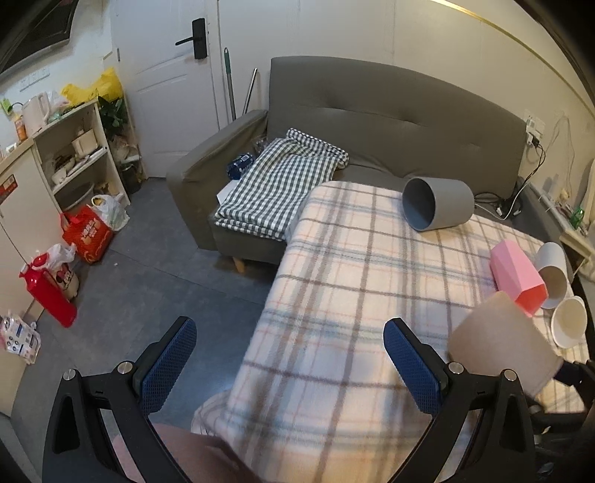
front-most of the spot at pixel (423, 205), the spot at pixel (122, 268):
The spot at pixel (423, 205).
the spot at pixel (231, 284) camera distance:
0.853m.
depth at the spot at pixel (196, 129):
1.129m.
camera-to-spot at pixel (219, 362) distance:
0.655m.
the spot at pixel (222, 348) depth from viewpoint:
0.686m.
